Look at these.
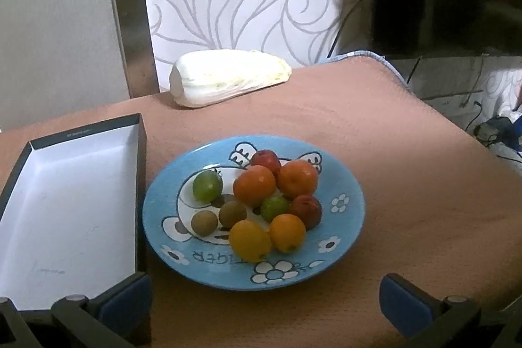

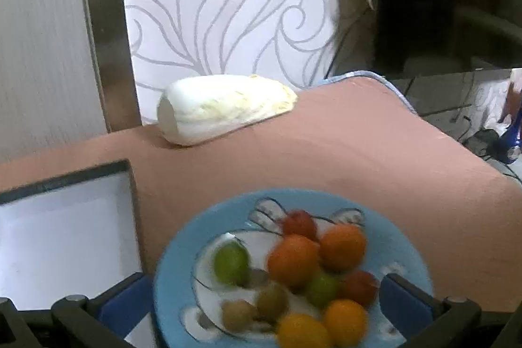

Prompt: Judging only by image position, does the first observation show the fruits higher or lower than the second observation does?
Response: higher

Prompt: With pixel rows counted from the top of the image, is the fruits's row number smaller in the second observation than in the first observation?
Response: no

